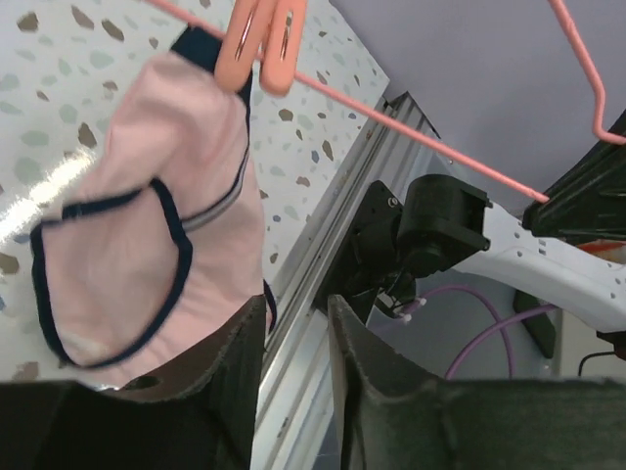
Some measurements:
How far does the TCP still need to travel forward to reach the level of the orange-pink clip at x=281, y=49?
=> Only counting the approach direction, the orange-pink clip at x=281, y=49 is forward of the fingertip plane by 8.8cm.
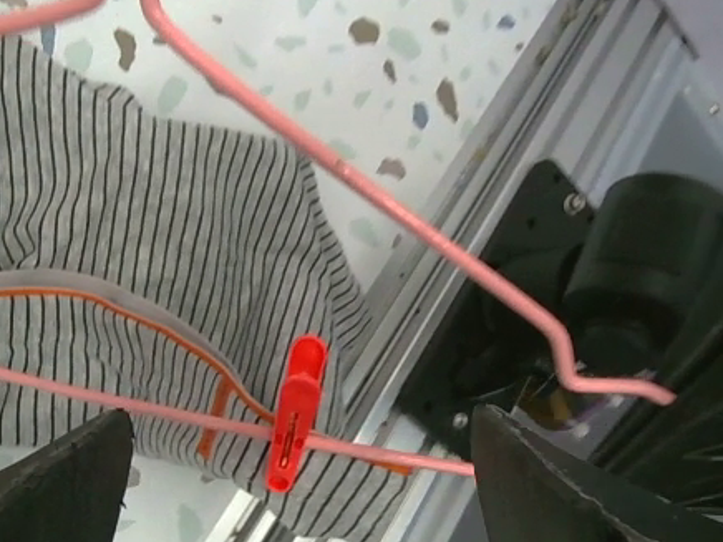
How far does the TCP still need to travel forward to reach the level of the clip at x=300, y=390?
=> Only counting the approach direction, the clip at x=300, y=390 is forward of the fingertip plane by 2.8cm.
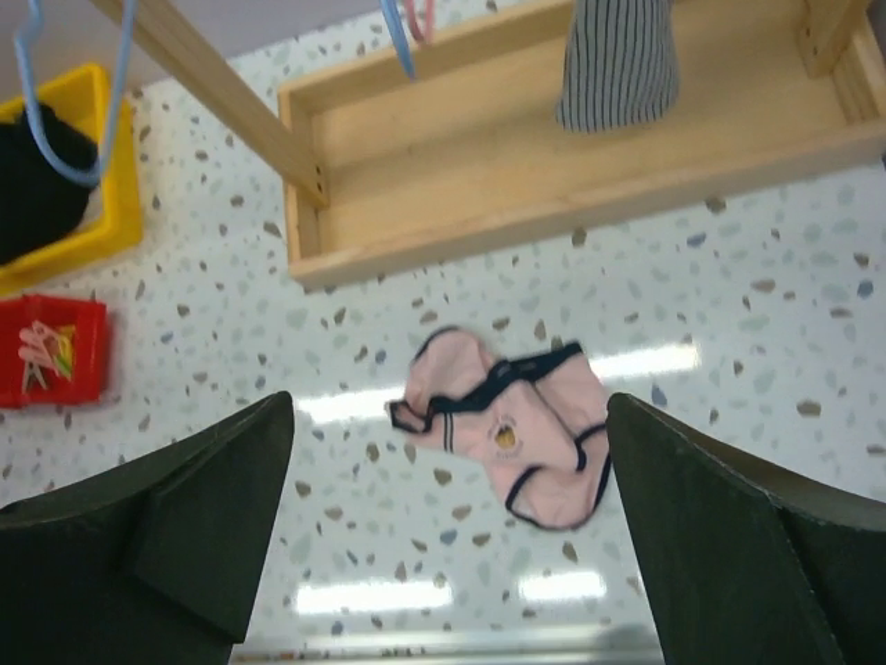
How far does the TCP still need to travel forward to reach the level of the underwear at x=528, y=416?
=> Only counting the approach direction, the underwear at x=528, y=416 is forward of the fingertip plane by 17.7cm.
